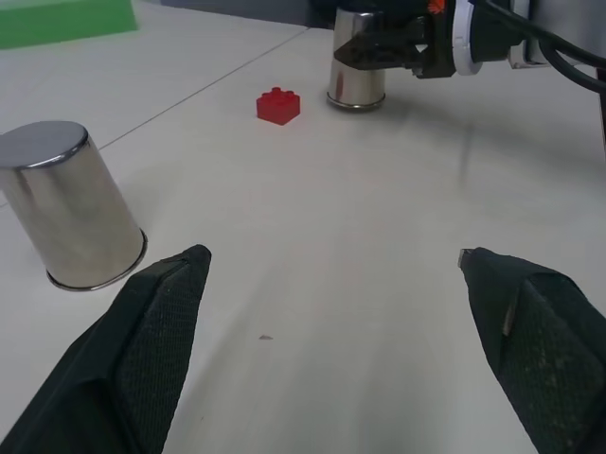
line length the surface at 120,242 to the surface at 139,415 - 0.177 m
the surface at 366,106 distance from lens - 0.370 m
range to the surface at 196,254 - 0.098 m
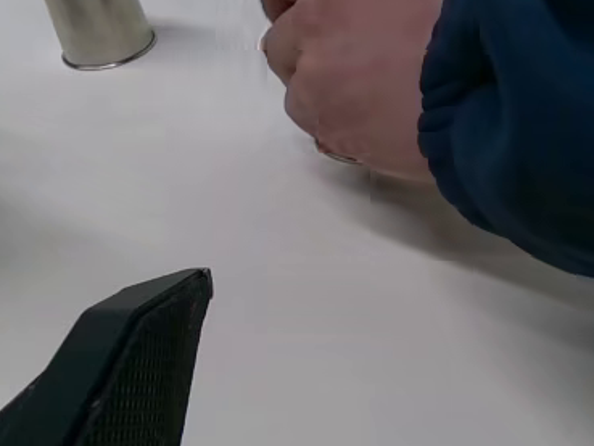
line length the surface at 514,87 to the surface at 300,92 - 0.123 m
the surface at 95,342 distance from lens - 0.074 m
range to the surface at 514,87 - 0.105 m
